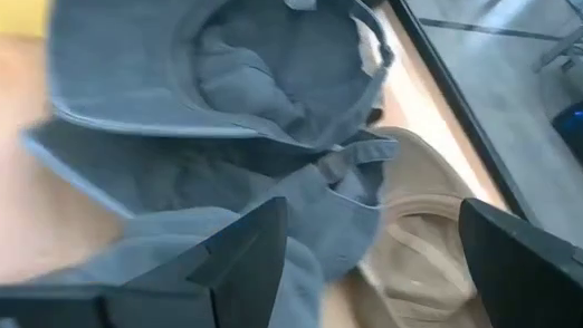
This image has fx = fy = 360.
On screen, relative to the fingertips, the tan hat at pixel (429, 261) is lower.
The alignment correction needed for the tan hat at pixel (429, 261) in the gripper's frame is 8.2 cm right and 16.7 cm down.
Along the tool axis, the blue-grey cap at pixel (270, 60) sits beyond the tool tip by 30.0 cm.
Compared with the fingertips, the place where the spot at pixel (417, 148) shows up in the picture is higher.
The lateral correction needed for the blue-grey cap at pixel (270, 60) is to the left.
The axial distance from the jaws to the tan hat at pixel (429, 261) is 20.5 cm.
